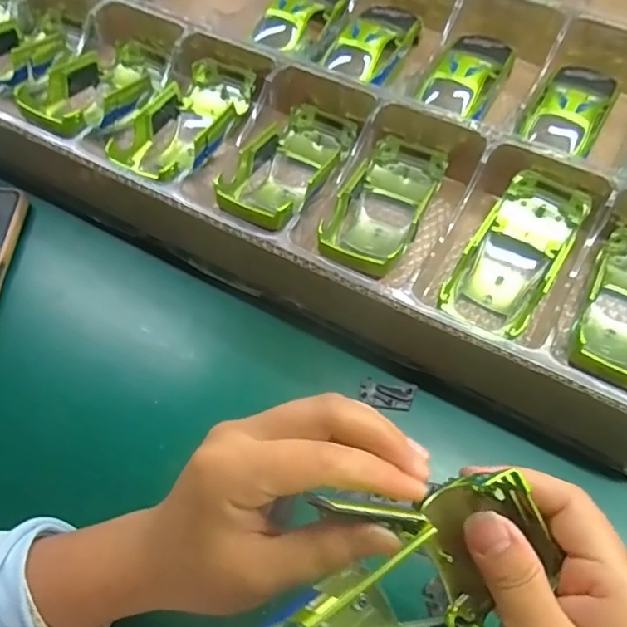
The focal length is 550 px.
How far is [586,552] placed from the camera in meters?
0.19

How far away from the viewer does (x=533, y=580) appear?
0.18 meters

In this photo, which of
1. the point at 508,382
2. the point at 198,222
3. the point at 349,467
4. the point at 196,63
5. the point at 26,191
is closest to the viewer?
the point at 349,467

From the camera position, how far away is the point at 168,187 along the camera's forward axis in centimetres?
35.8

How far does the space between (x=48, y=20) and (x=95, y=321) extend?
0.30m

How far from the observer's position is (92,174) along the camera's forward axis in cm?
38.7

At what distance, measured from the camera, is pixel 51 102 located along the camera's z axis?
42.4cm

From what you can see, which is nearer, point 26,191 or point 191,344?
point 191,344

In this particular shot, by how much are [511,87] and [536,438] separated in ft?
0.97

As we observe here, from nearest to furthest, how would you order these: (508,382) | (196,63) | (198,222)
(508,382)
(198,222)
(196,63)

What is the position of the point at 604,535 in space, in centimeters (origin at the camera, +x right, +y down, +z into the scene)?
(10.0, 7.7, 18.7)

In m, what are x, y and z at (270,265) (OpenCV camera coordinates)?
(-0.028, -0.028, 0.346)

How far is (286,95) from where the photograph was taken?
433 millimetres

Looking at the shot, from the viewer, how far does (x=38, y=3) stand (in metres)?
0.49

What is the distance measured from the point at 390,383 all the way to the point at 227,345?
10.9 cm

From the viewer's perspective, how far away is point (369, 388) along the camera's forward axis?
0.34 meters

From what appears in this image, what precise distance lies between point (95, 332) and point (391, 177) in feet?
0.77

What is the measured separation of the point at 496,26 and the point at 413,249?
0.22 metres

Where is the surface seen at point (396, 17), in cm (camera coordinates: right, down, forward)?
(6.4, -23.4, 49.0)

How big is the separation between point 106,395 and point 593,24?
44.3 cm

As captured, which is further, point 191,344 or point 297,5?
point 297,5

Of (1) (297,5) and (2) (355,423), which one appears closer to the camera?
(2) (355,423)

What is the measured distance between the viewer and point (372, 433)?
0.626ft
